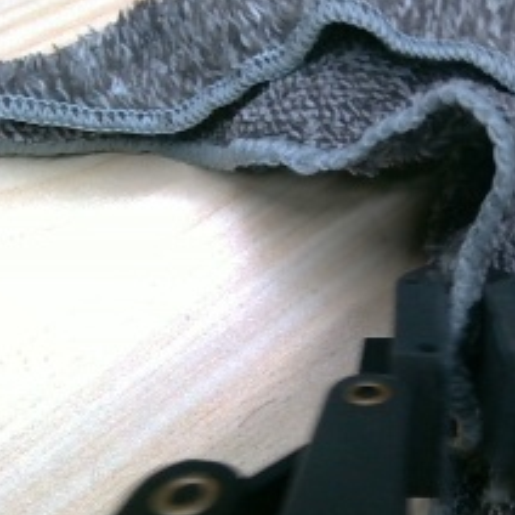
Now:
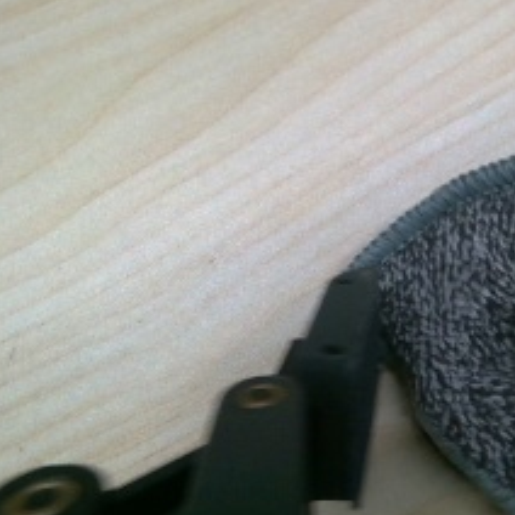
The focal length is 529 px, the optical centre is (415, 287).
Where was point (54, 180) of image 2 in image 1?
out of view
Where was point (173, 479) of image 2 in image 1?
on the gripper
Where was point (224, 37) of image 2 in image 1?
out of view
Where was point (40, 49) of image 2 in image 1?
out of view
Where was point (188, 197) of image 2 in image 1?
out of view
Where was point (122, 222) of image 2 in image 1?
out of view
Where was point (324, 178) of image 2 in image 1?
out of view
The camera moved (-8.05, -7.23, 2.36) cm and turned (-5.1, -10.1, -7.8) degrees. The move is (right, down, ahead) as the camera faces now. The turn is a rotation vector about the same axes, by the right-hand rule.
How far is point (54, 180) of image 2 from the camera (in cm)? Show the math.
In image 1: out of view, so can't triangulate
Depth ≈ 12.4 cm
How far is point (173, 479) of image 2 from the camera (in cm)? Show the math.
In image 1: it moves with the camera, so can't triangulate
Depth ≈ 6.6 cm
